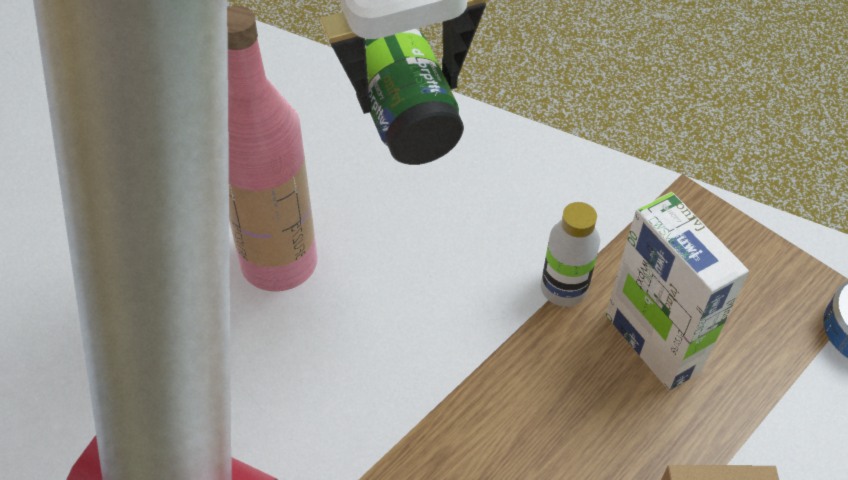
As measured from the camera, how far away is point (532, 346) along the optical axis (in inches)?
35.51

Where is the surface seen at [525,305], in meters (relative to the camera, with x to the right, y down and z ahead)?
(0.097, 0.062, 0.931)

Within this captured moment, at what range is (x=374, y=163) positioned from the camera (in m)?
1.04

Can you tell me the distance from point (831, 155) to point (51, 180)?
1.88 metres

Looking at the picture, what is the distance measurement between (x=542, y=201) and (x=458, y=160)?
0.10m

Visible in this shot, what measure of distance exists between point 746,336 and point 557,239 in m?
0.21

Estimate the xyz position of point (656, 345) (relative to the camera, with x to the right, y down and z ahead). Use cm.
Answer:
(20.4, 9.3, 86.0)

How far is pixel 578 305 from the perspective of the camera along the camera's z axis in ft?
3.05

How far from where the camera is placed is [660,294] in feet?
2.68

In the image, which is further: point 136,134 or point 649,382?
point 649,382

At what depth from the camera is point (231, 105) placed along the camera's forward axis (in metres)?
0.77

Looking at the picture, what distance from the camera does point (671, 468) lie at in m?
0.75

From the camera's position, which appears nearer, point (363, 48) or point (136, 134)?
point (136, 134)

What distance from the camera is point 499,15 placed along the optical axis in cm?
260.7

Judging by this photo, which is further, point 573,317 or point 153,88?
point 573,317

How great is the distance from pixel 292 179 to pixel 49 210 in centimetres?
31.7

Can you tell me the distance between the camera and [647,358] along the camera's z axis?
88.5 centimetres

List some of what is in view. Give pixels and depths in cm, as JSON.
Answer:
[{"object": "jar", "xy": [411, 99], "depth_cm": 74.8}]
